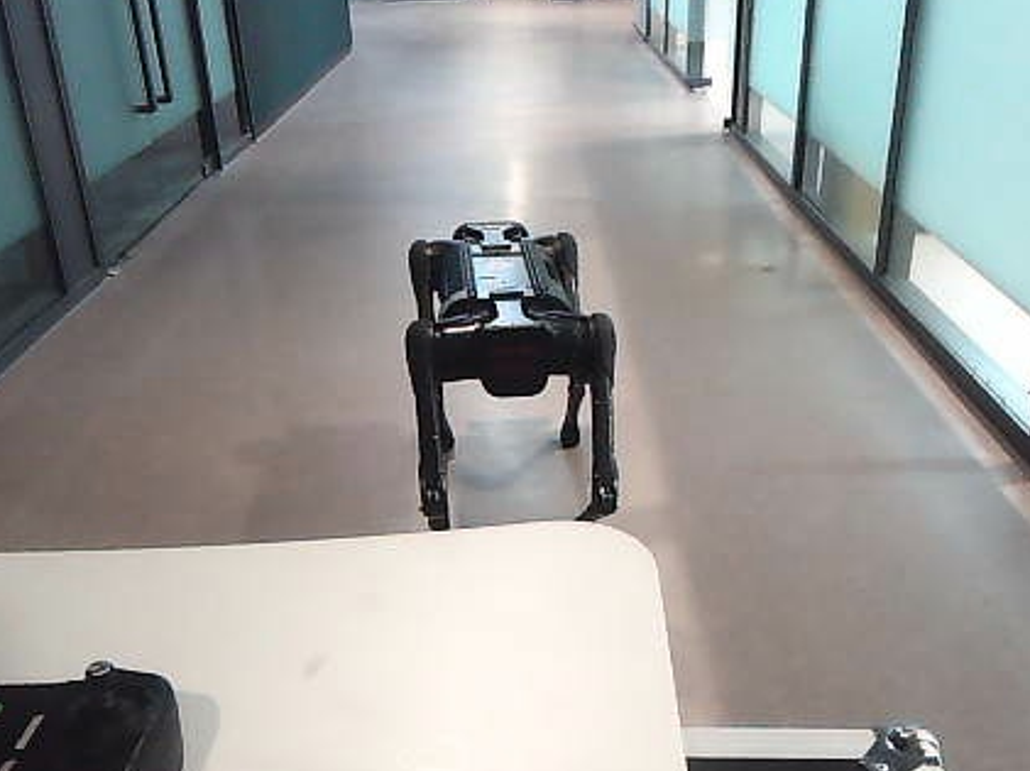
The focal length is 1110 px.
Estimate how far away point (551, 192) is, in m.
4.026
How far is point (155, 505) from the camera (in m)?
2.065
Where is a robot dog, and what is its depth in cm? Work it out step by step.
Position in the image: (510, 329)
Edge pixels: (413, 377), (613, 367)
Span in pixels = √((613 − 413)² + (377 − 367)²) = 200 px
Real span ≈ 29.3 cm
Distance from the camera = focal length × real span ÷ span in pixels = 1110 × 29.3 ÷ 200 = 162.6 cm
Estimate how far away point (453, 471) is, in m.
2.159
